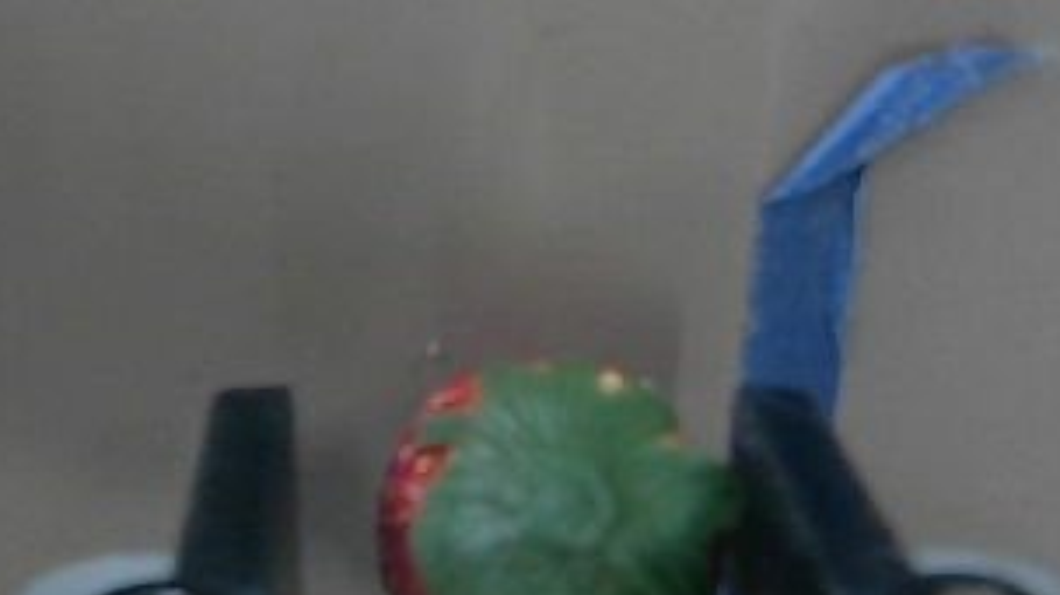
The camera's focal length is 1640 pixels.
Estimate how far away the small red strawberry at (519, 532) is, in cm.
14.2
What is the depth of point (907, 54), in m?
0.149
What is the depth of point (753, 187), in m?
0.153
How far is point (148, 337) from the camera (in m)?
0.159
